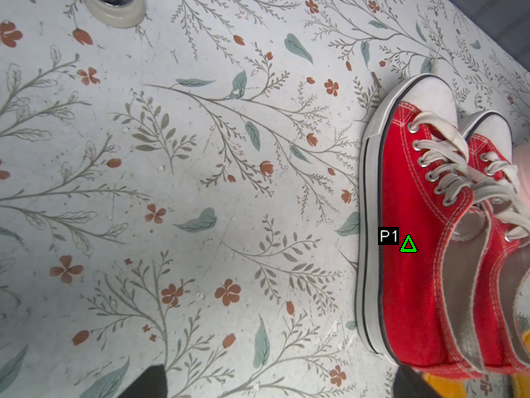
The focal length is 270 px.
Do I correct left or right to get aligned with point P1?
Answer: right
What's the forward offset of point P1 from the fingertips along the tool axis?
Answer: approx. 0.108 metres
